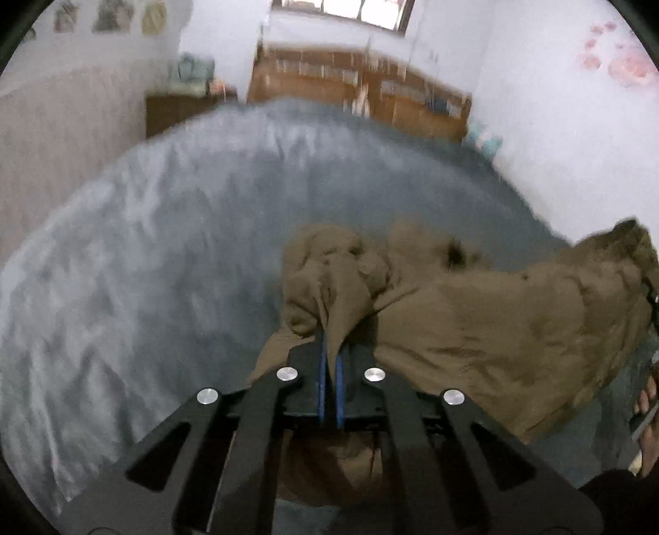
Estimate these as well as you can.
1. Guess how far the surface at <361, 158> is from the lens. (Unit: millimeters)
914 millimeters
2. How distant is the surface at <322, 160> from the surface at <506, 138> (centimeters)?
150.8 centimeters
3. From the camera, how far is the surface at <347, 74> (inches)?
61.7 inches
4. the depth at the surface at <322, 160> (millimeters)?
759 millimeters
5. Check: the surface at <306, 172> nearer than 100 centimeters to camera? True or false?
True
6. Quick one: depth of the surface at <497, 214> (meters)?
0.887 meters
